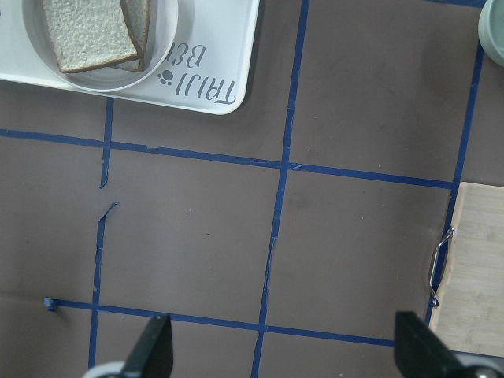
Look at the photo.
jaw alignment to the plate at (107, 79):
Left by 210mm, up by 168mm
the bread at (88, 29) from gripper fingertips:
438mm
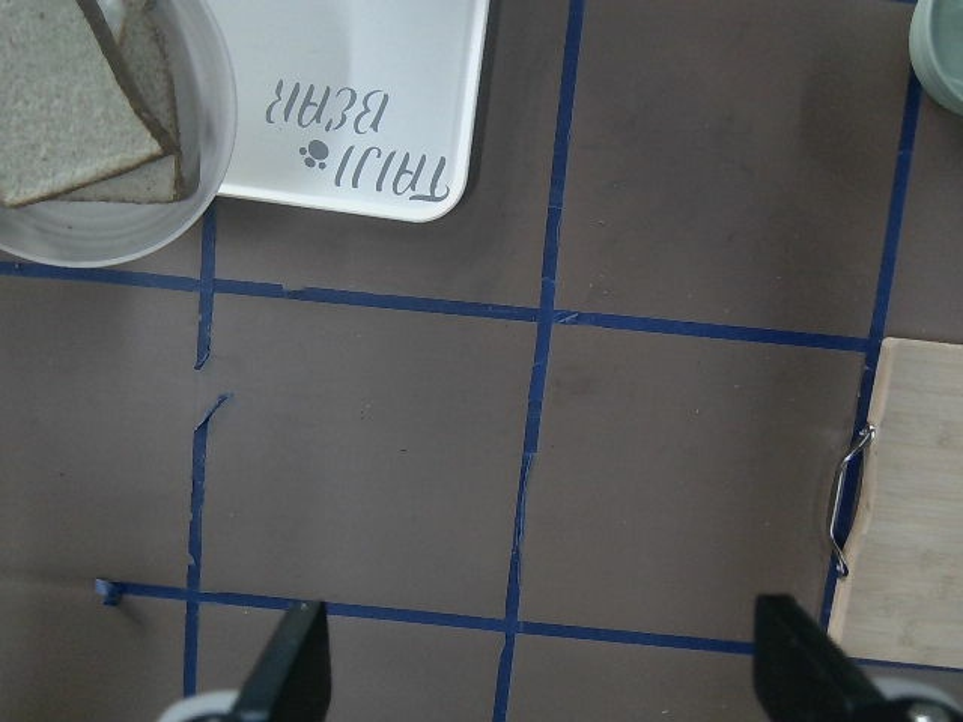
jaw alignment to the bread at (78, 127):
Left by 220mm, up by 155mm
